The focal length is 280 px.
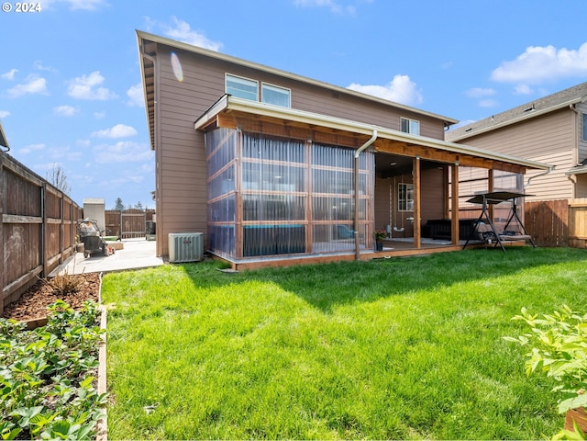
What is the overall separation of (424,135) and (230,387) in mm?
12614

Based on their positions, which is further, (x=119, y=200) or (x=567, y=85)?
(x=119, y=200)

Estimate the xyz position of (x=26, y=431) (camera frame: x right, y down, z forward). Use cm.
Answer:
(-159, 125, 168)

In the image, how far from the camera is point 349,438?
159 cm

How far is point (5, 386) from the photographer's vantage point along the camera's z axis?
68.8 inches

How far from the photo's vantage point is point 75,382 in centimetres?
206

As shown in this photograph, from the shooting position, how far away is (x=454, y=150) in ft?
26.5

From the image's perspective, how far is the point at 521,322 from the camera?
3.13 metres

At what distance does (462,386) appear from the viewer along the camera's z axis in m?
1.99

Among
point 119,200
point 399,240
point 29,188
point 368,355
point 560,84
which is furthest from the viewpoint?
point 119,200

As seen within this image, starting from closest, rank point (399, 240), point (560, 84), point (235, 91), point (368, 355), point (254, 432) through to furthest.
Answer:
point (254, 432) → point (368, 355) → point (235, 91) → point (399, 240) → point (560, 84)

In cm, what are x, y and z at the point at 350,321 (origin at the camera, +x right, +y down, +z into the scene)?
(62, 109, 307)

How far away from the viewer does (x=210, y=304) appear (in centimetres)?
358

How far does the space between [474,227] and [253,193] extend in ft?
22.2

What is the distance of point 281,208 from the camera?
5.81 metres

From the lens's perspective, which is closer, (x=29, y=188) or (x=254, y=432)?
(x=254, y=432)

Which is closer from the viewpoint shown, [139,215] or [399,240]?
[399,240]

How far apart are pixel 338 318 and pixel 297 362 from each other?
3.22 feet

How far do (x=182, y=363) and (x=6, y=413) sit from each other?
3.28 ft

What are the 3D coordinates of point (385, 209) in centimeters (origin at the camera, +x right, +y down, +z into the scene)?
(409, -51, 1258)

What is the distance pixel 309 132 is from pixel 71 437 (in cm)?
566

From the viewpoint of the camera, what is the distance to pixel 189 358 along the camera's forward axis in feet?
7.67

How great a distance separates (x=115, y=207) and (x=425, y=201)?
5316 cm
